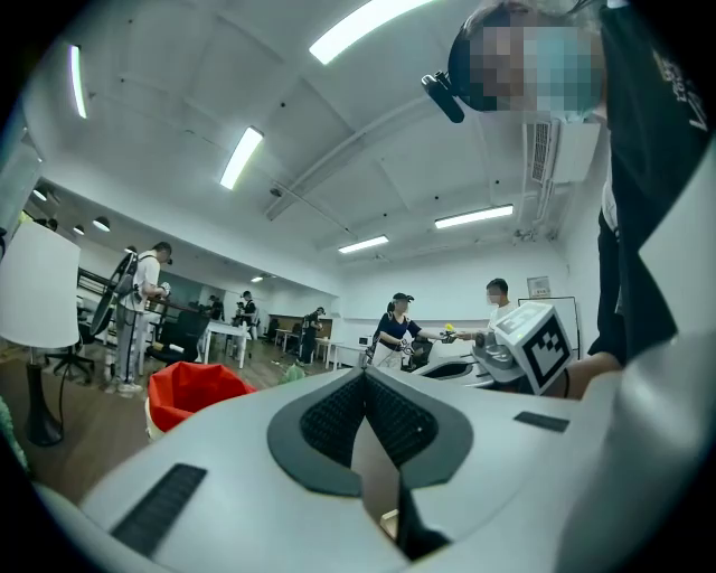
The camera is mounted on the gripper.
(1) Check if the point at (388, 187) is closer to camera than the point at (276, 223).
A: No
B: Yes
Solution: B: Yes
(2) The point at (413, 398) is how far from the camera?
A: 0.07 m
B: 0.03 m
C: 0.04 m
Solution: A: 0.07 m
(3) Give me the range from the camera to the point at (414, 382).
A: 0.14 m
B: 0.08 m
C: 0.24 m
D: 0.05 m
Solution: B: 0.08 m
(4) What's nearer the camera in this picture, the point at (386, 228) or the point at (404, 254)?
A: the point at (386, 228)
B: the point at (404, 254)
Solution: A: the point at (386, 228)
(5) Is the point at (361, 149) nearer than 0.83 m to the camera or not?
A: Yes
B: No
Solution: B: No
